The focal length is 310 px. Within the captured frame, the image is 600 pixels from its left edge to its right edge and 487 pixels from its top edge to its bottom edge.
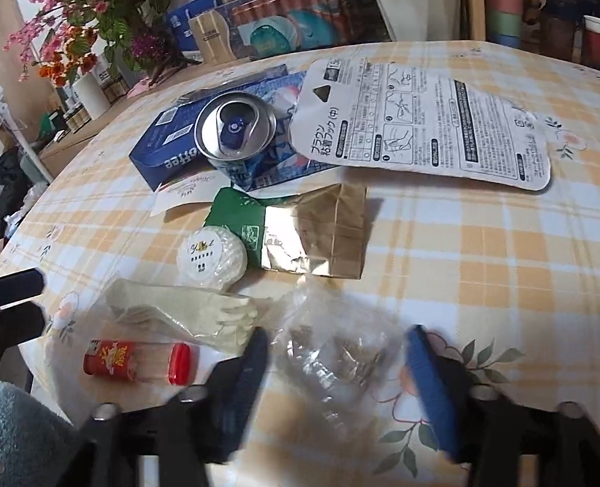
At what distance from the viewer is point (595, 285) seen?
10.2cm

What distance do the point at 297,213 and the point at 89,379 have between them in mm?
172

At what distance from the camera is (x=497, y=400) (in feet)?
0.203

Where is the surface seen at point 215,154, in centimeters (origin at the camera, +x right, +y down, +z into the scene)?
(-5.7, -5.9, 19.8)

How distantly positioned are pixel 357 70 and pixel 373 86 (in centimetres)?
1.9

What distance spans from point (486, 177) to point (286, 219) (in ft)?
0.379

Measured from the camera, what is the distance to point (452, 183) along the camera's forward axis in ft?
0.570

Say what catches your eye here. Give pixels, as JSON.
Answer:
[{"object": "crumpled clear plastic bag", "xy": [333, 353]}]

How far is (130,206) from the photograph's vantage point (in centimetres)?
27.3

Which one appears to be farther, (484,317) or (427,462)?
(484,317)

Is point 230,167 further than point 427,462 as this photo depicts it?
Yes

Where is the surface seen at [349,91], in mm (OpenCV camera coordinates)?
(31, -103, 192)

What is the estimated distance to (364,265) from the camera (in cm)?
15.4

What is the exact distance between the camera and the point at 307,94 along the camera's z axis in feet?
0.619

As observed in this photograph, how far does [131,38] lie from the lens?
0.789 m

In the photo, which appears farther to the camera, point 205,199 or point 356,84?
point 205,199

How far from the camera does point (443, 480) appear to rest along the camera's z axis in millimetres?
80

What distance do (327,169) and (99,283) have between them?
19.9cm
